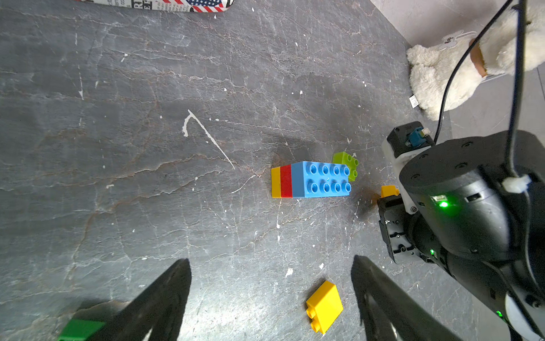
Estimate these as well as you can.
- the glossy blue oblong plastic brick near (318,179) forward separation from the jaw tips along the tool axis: 4 in.
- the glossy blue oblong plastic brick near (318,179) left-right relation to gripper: Right.
